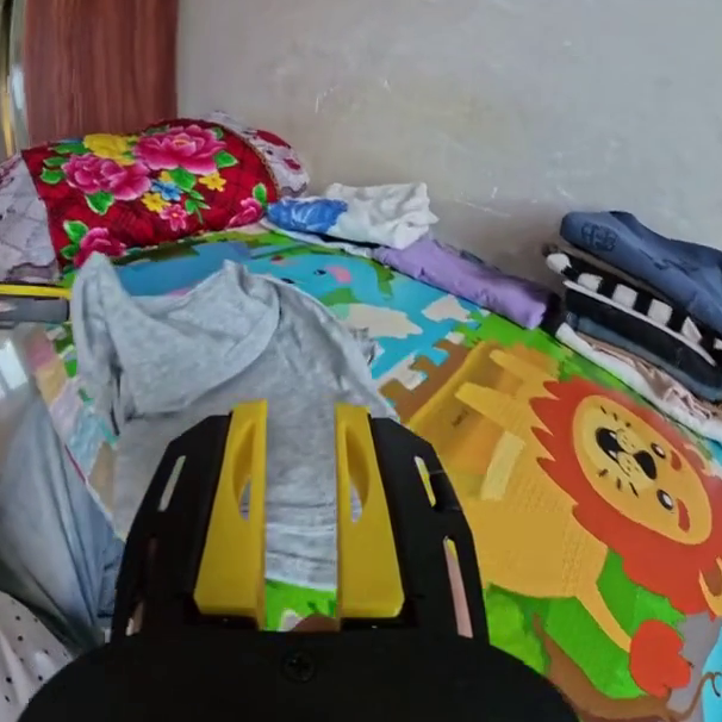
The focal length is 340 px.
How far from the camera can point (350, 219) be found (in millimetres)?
881

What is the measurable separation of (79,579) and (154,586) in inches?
21.95

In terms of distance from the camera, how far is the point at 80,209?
0.63 metres

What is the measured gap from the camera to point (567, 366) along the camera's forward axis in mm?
614

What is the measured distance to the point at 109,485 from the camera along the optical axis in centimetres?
29.1

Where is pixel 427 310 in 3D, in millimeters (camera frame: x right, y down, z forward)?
(137, -105, 695)

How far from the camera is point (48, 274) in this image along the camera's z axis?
22.26 inches

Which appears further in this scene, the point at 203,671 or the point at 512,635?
the point at 512,635

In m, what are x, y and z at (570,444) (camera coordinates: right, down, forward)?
(0.291, 0.103, 0.410)

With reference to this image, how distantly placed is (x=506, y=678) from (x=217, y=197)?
3.861 feet

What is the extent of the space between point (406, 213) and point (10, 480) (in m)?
1.08

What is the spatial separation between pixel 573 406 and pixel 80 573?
840 millimetres

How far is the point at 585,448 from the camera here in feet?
1.34

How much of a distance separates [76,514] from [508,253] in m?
1.32

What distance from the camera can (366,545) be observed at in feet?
0.22

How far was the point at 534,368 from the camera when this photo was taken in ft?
1.88

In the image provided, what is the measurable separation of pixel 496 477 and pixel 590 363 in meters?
0.48

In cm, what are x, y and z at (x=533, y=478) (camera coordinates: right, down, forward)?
(20.4, 12.7, 35.2)

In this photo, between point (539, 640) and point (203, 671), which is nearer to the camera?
point (203, 671)

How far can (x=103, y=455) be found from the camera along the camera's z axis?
1.015 feet

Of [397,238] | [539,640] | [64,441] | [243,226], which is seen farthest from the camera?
[243,226]

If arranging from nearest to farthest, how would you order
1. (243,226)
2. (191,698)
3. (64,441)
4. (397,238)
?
1. (191,698)
2. (64,441)
3. (397,238)
4. (243,226)

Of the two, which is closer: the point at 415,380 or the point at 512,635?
the point at 512,635
